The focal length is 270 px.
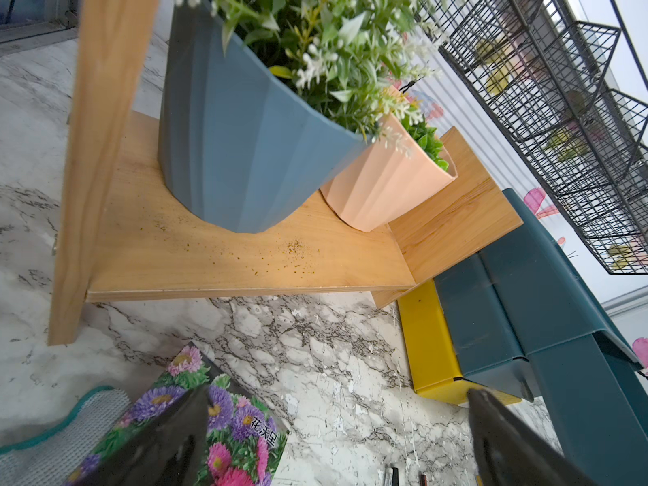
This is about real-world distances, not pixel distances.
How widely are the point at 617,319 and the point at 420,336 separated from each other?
0.686m

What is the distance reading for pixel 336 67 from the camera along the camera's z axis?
0.136m

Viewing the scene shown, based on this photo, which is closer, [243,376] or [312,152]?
[312,152]

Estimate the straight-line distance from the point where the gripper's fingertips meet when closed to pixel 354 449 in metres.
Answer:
0.230

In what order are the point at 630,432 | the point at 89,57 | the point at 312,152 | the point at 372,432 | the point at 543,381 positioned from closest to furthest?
the point at 89,57 < the point at 312,152 < the point at 630,432 < the point at 543,381 < the point at 372,432

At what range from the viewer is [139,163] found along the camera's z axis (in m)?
0.202

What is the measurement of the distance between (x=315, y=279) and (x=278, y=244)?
45 millimetres

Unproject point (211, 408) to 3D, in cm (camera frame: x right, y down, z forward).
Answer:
(-8.2, 11.4, 20.1)

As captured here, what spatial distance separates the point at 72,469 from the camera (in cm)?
14.5

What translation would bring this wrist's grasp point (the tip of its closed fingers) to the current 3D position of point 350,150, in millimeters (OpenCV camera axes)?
(12, -105, 73)

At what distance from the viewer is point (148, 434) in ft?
0.244

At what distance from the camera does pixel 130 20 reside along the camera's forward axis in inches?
2.61

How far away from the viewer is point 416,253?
0.378m

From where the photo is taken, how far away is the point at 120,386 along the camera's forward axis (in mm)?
190

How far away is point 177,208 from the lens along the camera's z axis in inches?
7.94

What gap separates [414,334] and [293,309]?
0.194 meters

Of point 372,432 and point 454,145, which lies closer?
point 372,432

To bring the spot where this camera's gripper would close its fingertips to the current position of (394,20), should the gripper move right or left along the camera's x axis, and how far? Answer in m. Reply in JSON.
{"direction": "right", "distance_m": 0.031}

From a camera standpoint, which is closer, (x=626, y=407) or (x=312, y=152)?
(x=312, y=152)

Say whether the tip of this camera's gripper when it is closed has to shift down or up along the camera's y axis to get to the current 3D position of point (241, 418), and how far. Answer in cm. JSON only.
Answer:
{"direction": "down", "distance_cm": 7.4}

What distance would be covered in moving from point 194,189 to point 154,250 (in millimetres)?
44

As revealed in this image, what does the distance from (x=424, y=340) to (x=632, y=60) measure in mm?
469

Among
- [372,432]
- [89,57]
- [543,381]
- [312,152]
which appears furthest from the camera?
[372,432]

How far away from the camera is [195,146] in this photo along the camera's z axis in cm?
15.9

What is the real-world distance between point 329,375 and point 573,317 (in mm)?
251

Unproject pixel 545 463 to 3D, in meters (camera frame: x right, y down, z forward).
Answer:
(0.050, 0.047, 0.059)

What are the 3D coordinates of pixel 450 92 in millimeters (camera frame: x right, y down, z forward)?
(211, -235, 449)
